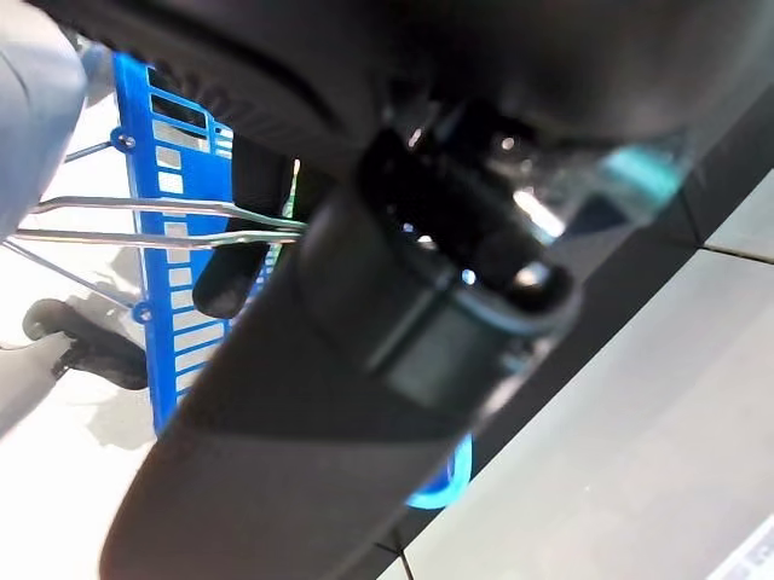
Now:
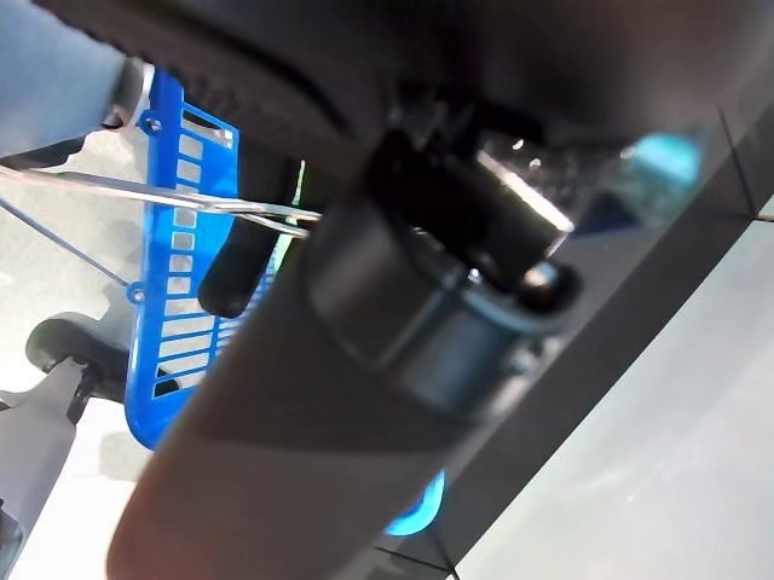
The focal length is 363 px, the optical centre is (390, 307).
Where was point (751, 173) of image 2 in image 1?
[697, 206]
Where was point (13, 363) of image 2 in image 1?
[13, 334]
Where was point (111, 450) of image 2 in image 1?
[94, 418]
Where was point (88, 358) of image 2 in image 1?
[78, 334]
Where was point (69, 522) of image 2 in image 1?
[52, 480]
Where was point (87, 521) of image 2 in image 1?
[68, 481]
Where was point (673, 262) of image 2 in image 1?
[615, 285]
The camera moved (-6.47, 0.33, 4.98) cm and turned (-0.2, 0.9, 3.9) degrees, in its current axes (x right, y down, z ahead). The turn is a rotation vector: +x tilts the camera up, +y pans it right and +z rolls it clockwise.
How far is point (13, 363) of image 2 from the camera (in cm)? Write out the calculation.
Same point in image 1: (13, 334)
Lens distortion: small
Corrected for the turn = (13, 334) rotated by (0.2, -0.9, -3.9) degrees = (4, 359)
Shift in x = 4 - 13 = -9 px, too small to triangulate
Estimated depth ~ 40.2 cm
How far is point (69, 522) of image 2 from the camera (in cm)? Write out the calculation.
Same point in image 1: (52, 480)
Lens distortion: small
Corrected for the turn = (52, 480) rotated by (0.2, -0.9, -3.9) degrees = (55, 504)
Shift in y = 504 - 522 = -18 px
Pixels from centre = 504 - 307 = 197 px
Depth = (focal length * move down - pixels from centre * move ahead) / shift = (363 * 0.33 - 197 * 4.98) / (-18) = (119.79 - 981.06) / (-18) = -861.27 / (-18) = 47.8 cm
